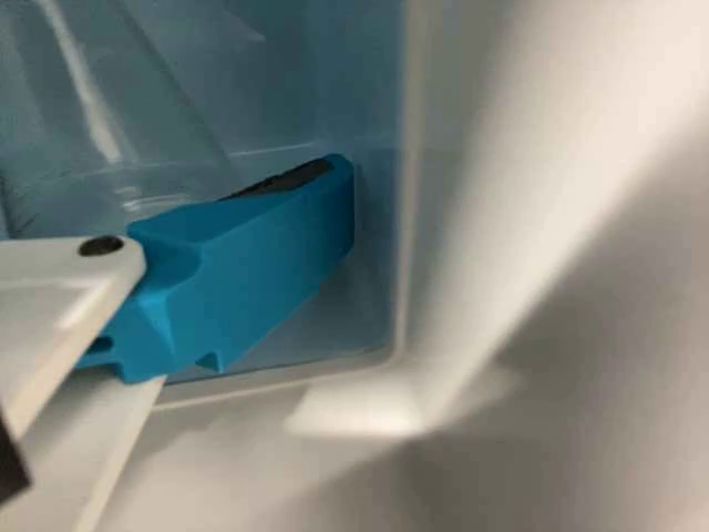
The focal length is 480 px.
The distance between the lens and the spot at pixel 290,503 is 134 mm.
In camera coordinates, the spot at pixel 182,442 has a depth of 147 mm.
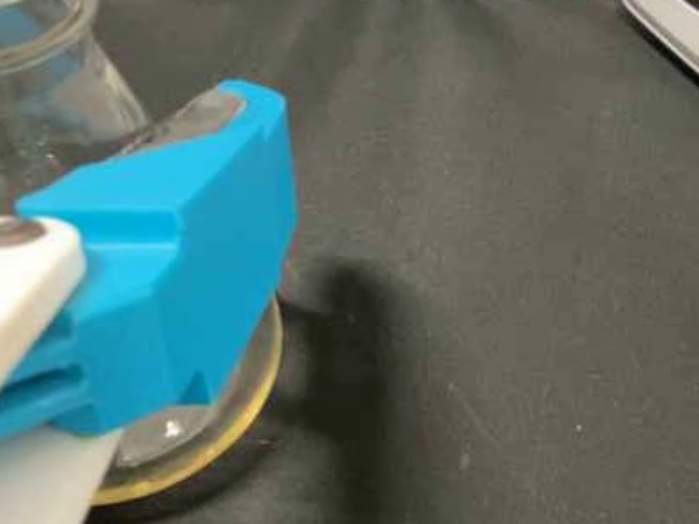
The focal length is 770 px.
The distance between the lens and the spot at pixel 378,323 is 221 mm.
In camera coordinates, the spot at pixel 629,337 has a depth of 213 mm.
